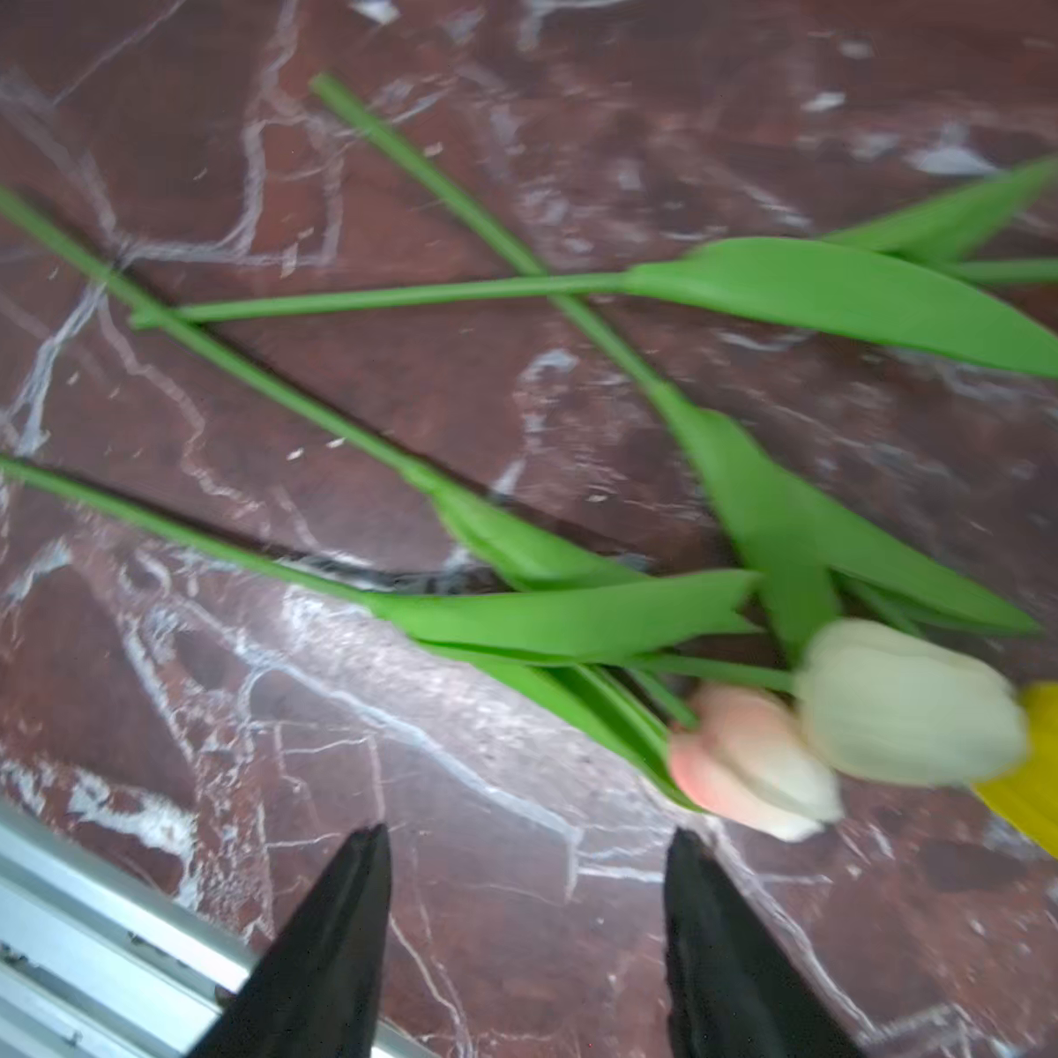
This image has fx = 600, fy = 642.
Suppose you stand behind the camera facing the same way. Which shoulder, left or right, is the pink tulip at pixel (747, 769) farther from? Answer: left
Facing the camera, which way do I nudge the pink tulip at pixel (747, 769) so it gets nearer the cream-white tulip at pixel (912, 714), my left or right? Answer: left
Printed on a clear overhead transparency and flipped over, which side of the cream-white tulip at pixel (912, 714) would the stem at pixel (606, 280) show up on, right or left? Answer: right
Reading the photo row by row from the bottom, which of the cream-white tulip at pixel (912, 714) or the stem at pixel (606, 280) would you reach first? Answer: the cream-white tulip
